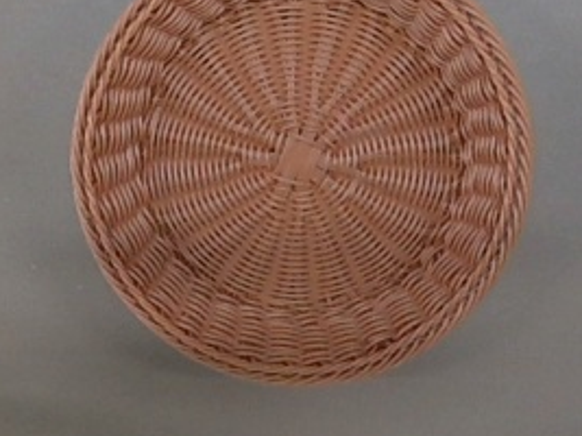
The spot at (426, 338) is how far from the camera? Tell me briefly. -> Somewhere near 55.6 centimeters.
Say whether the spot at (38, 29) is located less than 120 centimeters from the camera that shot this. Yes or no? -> yes
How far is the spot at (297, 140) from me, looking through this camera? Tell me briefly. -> Estimated at 57.7 centimeters.
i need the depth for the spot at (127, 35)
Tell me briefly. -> 52.2 centimeters or so.
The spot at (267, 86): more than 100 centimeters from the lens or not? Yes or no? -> no
